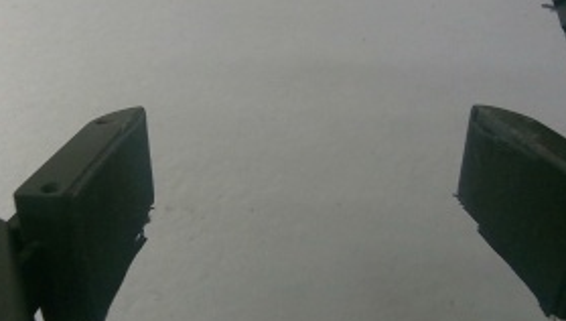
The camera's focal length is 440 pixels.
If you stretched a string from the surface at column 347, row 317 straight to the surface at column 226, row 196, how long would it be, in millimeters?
54
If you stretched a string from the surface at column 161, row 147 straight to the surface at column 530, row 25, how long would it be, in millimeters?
156
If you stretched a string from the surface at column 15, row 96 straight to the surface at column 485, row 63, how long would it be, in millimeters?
186
